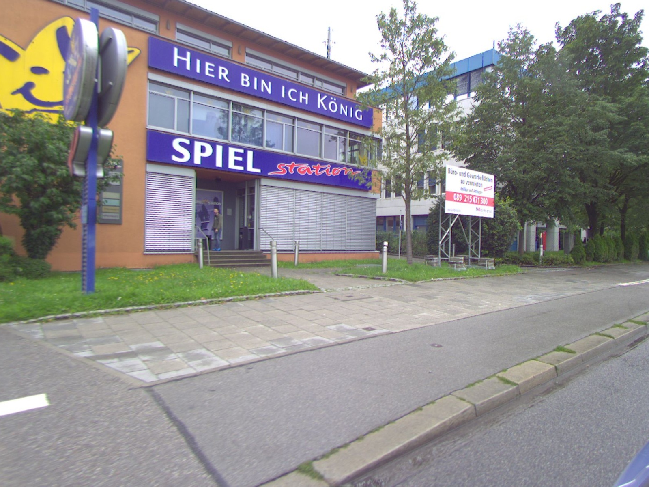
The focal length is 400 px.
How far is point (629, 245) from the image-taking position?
22998 millimetres

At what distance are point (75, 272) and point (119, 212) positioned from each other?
113 inches

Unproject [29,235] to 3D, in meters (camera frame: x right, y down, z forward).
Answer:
(-7.45, -0.20, 10.49)

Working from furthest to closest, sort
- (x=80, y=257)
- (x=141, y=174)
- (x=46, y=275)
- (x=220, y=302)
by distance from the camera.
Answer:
(x=141, y=174) → (x=80, y=257) → (x=46, y=275) → (x=220, y=302)

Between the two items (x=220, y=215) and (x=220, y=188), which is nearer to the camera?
(x=220, y=215)

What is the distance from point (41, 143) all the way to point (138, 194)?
4693mm

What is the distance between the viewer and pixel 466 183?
1334 centimetres

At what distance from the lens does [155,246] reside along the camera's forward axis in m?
14.6

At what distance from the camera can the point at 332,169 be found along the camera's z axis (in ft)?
62.8

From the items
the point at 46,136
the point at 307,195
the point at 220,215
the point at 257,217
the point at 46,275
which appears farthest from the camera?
the point at 307,195

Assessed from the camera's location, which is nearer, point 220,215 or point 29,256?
point 29,256

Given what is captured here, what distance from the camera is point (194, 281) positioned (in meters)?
8.16

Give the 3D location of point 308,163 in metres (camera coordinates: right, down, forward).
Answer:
(-0.71, -3.52, 18.34)

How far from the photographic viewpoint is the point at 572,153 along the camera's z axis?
1781 cm

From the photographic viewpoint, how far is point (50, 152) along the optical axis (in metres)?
9.45

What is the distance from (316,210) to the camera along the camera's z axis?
18962 millimetres

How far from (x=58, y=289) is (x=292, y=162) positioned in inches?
459

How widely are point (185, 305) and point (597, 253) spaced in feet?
67.7

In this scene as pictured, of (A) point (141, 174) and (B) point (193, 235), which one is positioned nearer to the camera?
(A) point (141, 174)

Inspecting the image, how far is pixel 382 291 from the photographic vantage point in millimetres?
8965

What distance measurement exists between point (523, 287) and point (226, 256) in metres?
10.3

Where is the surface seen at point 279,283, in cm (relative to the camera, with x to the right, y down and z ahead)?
(-93, 79, 837)

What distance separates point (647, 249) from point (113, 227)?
29.4 metres
